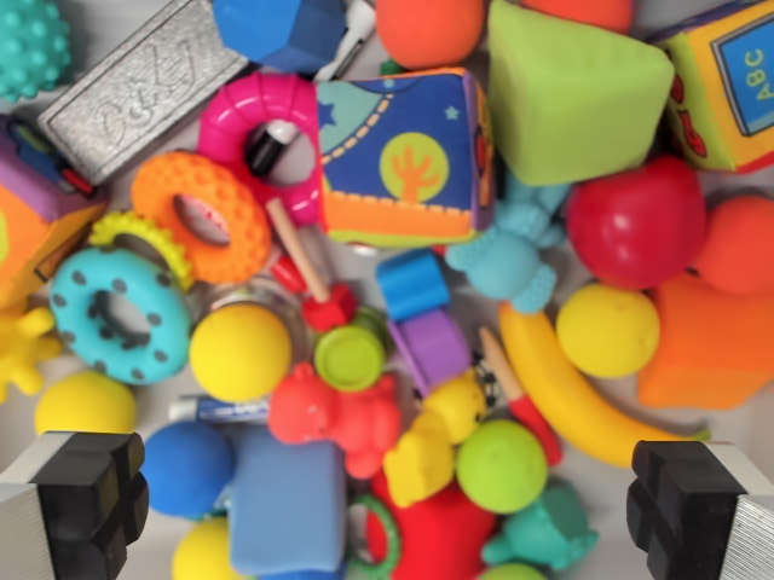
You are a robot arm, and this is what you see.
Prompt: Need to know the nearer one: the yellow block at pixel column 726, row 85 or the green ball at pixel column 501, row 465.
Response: the yellow block

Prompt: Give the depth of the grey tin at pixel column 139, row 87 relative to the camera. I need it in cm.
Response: 36.6 centimetres

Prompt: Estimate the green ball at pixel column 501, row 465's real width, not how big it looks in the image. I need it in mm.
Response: 60 millimetres

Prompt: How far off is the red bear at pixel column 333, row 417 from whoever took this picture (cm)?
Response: 40.5 centimetres

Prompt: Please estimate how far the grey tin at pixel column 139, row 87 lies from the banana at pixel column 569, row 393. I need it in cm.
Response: 33.1 centimetres

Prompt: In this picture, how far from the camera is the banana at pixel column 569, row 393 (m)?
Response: 0.410 metres

